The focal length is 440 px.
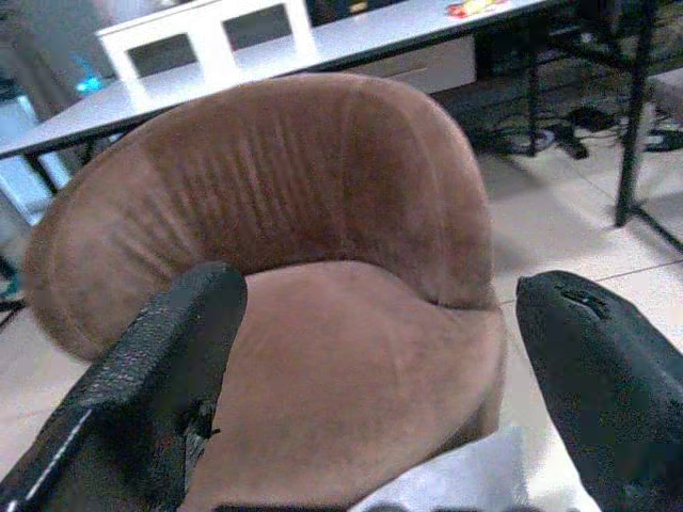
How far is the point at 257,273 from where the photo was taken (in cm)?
91.6

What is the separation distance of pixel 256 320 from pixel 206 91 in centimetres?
54.4

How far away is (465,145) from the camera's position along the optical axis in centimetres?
65.9

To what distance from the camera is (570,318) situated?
0.079 metres

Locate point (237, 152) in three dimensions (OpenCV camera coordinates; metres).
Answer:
(-0.207, -0.202, 0.836)

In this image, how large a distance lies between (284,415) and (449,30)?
0.817 m

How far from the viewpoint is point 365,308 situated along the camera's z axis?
2.402ft

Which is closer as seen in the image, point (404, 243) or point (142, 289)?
point (404, 243)

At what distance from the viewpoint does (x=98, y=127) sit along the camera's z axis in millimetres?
952

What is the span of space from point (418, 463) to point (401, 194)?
38.4 cm

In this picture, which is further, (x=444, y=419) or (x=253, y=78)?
(x=253, y=78)

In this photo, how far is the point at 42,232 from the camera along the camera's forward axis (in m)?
0.760

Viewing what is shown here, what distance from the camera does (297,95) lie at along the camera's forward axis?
2.677ft

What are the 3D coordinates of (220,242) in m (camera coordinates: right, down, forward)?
(-0.251, -0.028, 0.878)

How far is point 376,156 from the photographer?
28.75 inches

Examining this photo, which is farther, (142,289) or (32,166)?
(32,166)

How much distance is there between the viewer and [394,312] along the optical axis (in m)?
0.712

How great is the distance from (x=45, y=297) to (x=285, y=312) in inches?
15.87

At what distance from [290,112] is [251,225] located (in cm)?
23.2

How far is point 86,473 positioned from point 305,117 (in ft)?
2.619

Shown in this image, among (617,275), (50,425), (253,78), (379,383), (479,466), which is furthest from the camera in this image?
(617,275)

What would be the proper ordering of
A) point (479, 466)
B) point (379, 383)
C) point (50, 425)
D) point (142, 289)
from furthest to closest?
point (142, 289)
point (379, 383)
point (479, 466)
point (50, 425)

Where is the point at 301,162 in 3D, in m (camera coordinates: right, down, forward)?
(-0.081, -0.177, 0.818)
